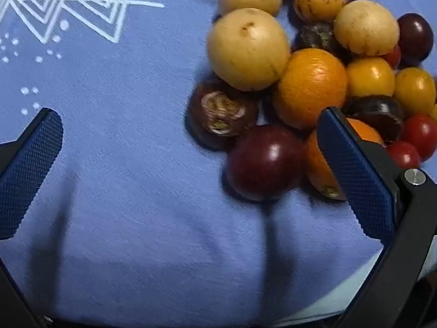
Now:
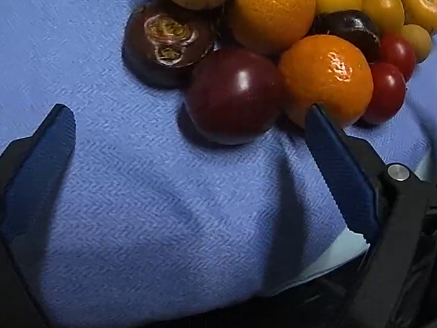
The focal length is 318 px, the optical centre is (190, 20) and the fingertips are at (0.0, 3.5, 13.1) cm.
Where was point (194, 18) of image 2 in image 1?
[244, 97]
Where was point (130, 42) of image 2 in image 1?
[191, 111]
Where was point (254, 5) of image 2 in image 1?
[291, 91]
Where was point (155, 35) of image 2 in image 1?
[210, 109]
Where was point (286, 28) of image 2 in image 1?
[315, 111]
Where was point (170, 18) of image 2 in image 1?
[224, 95]
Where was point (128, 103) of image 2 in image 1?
[182, 157]
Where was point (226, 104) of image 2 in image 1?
[258, 169]
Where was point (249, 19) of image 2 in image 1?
[286, 101]
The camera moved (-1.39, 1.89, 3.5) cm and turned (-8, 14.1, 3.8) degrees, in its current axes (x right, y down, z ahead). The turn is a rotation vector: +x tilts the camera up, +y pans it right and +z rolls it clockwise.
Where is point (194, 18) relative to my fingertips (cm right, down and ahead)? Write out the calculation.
In image 1: (244, 97)
Lens distortion: too large to triangulate
Depth by eye ≈ 14.5 cm
Right of the camera = (x - centre x) × depth / focal length = (194 - 190) × 14.5 / 318 = 0.2 cm
Down from the camera = (y - centre y) × depth / focal length = (18 - 20) × 14.5 / 318 = -0.1 cm
From the fingertips = (right, down, depth) - fingertips = (0.2, -0.1, 14.5) - (0.0, 3.5, 13.1) = (0.2, -3.6, 1.4) cm
Between the fingers? no
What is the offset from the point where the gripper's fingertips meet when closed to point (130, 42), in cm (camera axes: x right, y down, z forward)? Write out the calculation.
In image 1: (191, 111)
Lens distortion: too large to triangulate
Depth by eye ≈ 13.8 cm
Right of the camera = (x - centre x) × depth / focal length = (130 - 190) × 13.8 / 318 = -2.6 cm
Down from the camera = (y - centre y) × depth / focal length = (42 - 20) × 13.8 / 318 = 1.0 cm
From the fingertips = (right, down, depth) - fingertips = (-2.6, 1.0, 13.8) - (0.0, 3.5, 13.1) = (-2.6, -2.5, 0.7) cm
Between the fingers? no
